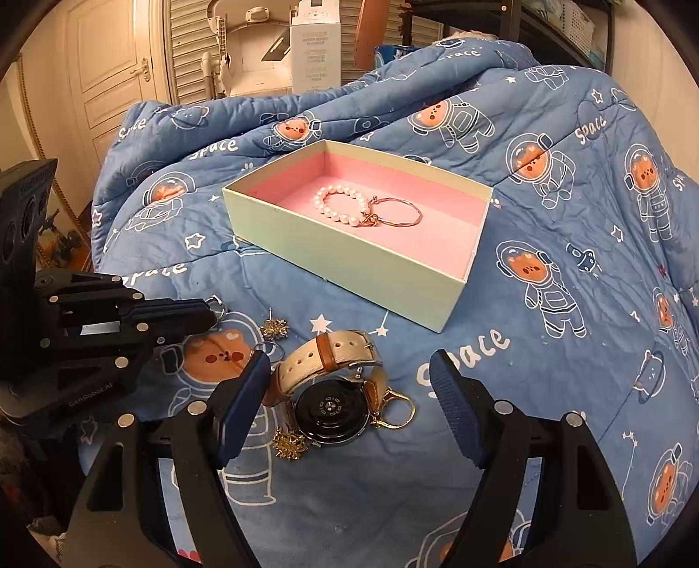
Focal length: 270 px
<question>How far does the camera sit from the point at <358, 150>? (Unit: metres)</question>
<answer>0.272 m</answer>
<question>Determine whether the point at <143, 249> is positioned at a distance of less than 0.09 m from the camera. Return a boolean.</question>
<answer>false</answer>
